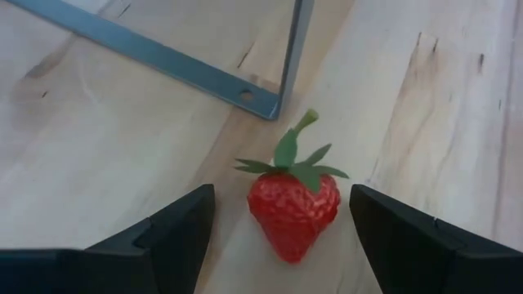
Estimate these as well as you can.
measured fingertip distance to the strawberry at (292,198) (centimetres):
1.6
